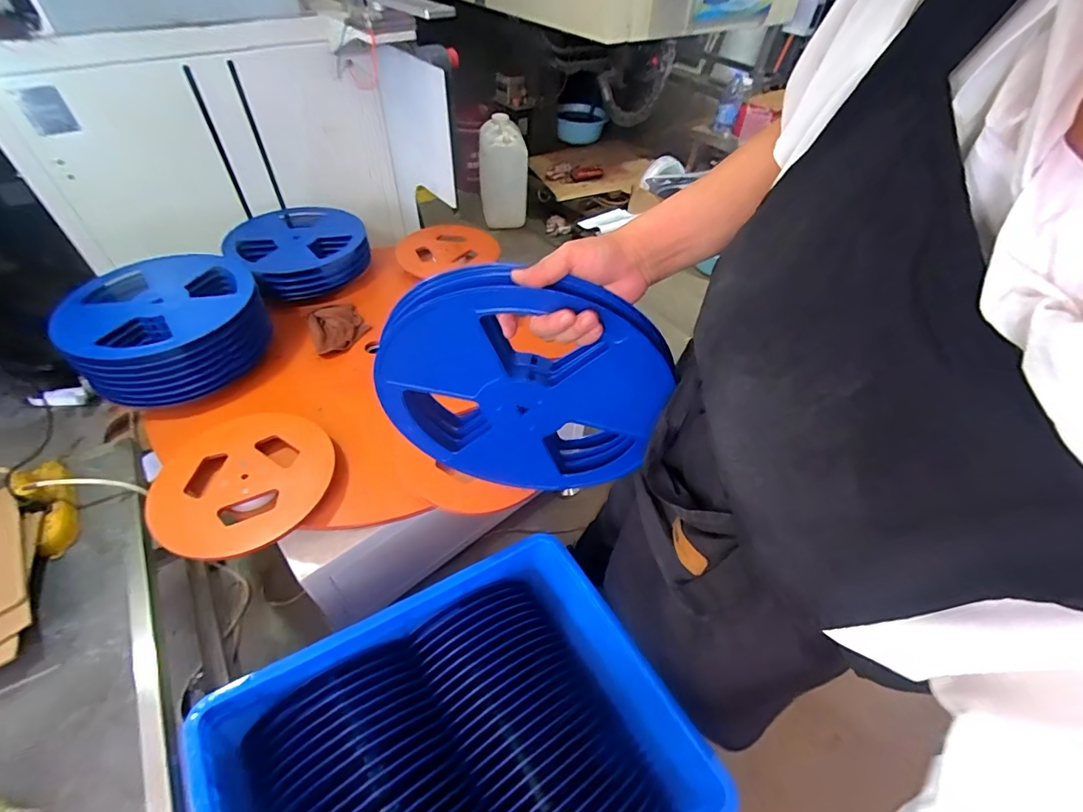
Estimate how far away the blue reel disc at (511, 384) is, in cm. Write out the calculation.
Opposite edges: (373, 377), (675, 377)
Real span: about 33.7 cm
Span in pixels = 675 - 373 = 302 px
Focal length: about 470 px
Distance from the camera = focal length * real span / span in pixels = 470 * 33.7 / 302 = 52.4 cm
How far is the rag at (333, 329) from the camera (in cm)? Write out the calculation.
Opposite edges: (312, 341), (366, 322)
Real span: about 13.0 cm
Span in pixels = sqrt((366 - 312)^2 + (341 - 322)^2) = 57 px
Distance from the camera = focal length * real span / span in pixels = 470 * 13.0 / 57 = 107.2 cm
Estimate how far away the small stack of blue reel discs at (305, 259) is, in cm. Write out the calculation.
Opposite edges: (224, 255), (360, 219)
Real span: about 35.3 cm
Span in pixels = sqrt((360 - 224)^2 + (255 - 219)^2) = 141 px
Distance from the camera = focal length * real span / span in pixels = 470 * 35.3 / 141 = 117.7 cm
